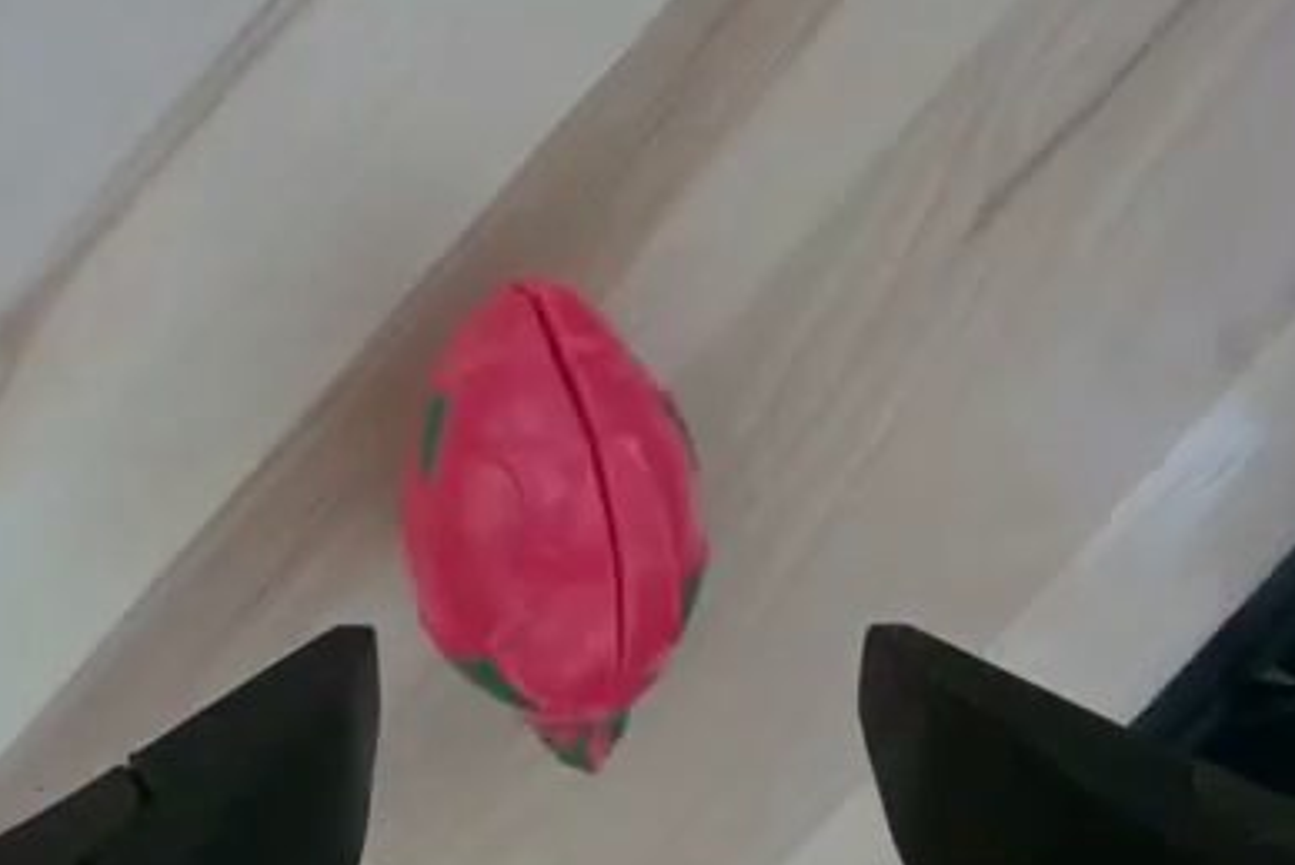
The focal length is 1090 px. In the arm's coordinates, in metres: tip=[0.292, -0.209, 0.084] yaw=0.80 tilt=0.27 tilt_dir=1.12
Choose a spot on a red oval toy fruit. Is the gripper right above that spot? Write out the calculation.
Red oval toy fruit: at (559, 552)
Where the gripper would land: (538, 566)
Error right in the picture ≈ 0.003 m
Error up in the picture ≈ 0.001 m
Picture right, in the arm's axes = (cos(yaw), sin(yaw)) = (cos(0.80), sin(0.80)) = (0.697, 0.717)
Picture up, in the arm's axes = (-sin(yaw), cos(yaw)) = (-0.717, 0.697)
Move = error right · picture right + error up · picture up = 0.003 · (0.697, 0.717) + 0.001 · (-0.717, 0.697) = (0.001, 0.003) m
New position = tip + move = (0.292, -0.209) + (0.001, 0.003) = (0.293, -0.206) m
Length of the move = √(0.001² + 0.003²) = 0.003 m
Lined up (within 0.02 m)? 0.003 < 0.02, so yes
